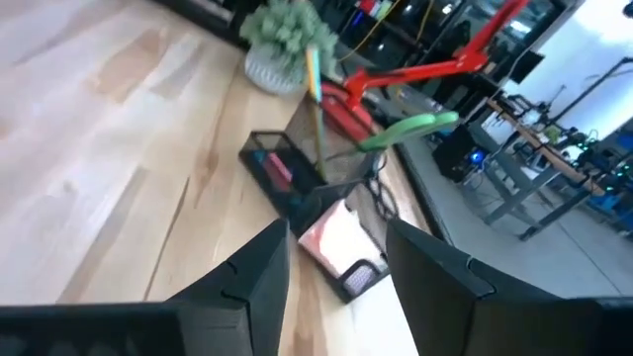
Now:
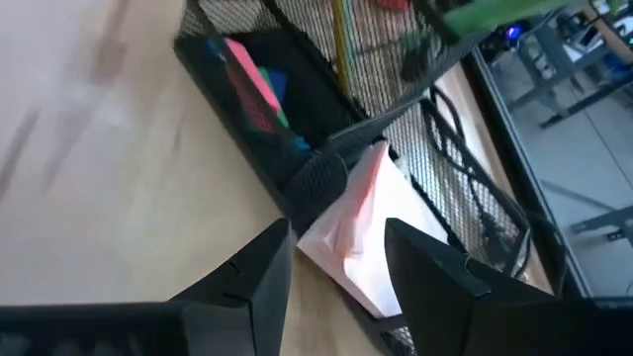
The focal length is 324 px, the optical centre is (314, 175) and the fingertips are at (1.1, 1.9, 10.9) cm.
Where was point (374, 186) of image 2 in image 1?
[332, 216]
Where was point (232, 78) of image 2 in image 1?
[268, 169]
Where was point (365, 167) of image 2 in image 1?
[331, 208]
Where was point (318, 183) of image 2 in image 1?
[308, 211]
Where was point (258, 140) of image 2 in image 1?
[278, 197]
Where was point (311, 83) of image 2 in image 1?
[304, 174]
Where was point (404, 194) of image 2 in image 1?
[353, 225]
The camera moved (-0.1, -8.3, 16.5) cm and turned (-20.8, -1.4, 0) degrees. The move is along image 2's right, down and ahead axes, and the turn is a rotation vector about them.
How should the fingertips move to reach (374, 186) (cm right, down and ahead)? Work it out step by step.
In image 1: (332, 216)
Lens distortion: small
Corrected for the turn = (332, 216) rotated by (20.8, 1.4, 0) degrees = (340, 97)
Parallax in y = 97 - 186 = -89 px
Pixels from centre = 97 - 175 = -78 px
Depth = (focal length × move down - pixels from centre × move ahead) / parallax = (324 × (-8.3) - (-78) × 16.5) / (-89) = (-2689.2 - (-1287)) / (-89) = -1402.2 / (-89) = 15.8 cm
Right of the camera = (x - centre x) × depth / focal length = (374 - 314) × 15.8 / 324 = 2.9 cm
Down from the camera = (y - centre y) × depth / focal length = (186 - 175) × 15.8 / 324 = 0.5 cm
From the fingertips = (right, down, depth) - fingertips = (2.9, 0.5, 15.8) - (1.1, 1.9, 10.9) = (1.8, -1.4, 4.9) cm
Would the fingertips close on that exact spot? no
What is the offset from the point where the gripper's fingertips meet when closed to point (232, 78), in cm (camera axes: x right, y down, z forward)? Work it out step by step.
In image 1: (268, 169)
Lens distortion: small
Corrected for the turn = (268, 169) rotated by (20.8, 1.4, 0) degrees = (273, 45)
Parallax in x = 273 - 232 = 41 px
Pixels from centre = 273 - 314 = -41 px
Depth = (focal length × move right - pixels from centre × move ahead) / parallax = (324 × (-0.1) - (-41) × 16.5) / 41 = (-32.4 - (-676.5)) / 41 = 644.1 / 41 = 15.7 cm
Right of the camera = (x - centre x) × depth / focal length = (232 - 314) × 15.7 / 324 = -4.0 cm
Down from the camera = (y - centre y) × depth / focal length = (78 - 175) × 15.7 / 324 = -4.7 cm
From the fingertips = (right, down, depth) - fingertips = (-4.0, -4.7, 15.7) - (1.1, 1.9, 10.9) = (-5.1, -6.6, 4.8) cm
Would the fingertips close on that exact spot? no
